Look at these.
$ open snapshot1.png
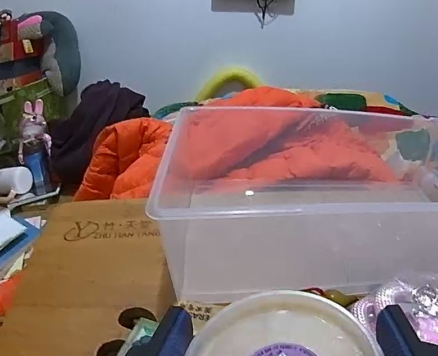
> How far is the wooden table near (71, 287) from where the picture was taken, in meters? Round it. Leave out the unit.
0.2
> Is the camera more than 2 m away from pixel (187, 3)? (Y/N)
N
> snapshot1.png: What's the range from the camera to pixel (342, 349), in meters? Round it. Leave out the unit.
0.1
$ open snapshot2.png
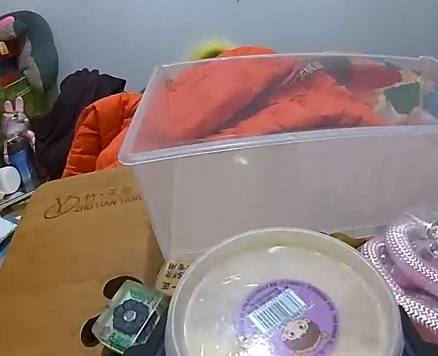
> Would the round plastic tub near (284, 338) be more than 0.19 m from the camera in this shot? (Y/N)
N
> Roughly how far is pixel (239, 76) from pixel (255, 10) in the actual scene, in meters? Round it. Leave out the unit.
1.6
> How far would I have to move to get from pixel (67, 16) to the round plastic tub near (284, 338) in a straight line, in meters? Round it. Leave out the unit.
2.0
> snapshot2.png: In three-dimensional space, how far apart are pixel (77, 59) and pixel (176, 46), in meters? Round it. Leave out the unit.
0.6
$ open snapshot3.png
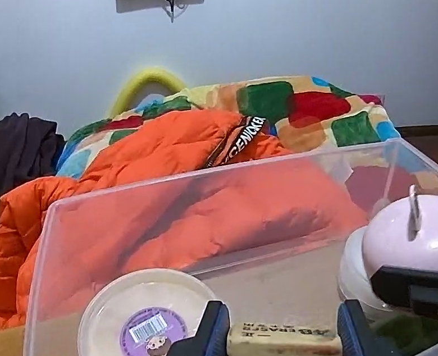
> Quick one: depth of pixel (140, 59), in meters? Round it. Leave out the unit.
1.6
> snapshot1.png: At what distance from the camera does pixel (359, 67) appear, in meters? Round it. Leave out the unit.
1.7
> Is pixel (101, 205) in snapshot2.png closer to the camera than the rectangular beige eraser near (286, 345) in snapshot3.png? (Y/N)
N
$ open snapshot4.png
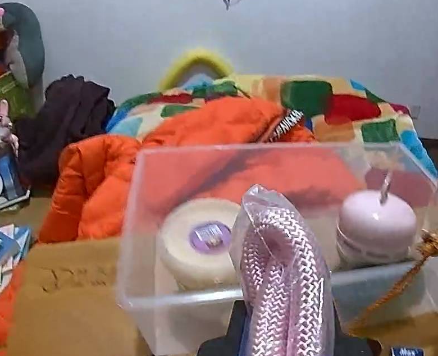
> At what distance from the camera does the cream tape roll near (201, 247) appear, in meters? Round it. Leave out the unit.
0.2
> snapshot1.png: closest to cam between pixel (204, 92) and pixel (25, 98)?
pixel (25, 98)
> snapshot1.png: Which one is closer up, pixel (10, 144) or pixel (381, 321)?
pixel (381, 321)
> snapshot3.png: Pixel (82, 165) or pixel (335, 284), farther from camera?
pixel (82, 165)
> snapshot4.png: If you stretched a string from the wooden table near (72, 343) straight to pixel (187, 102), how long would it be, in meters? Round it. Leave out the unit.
0.8
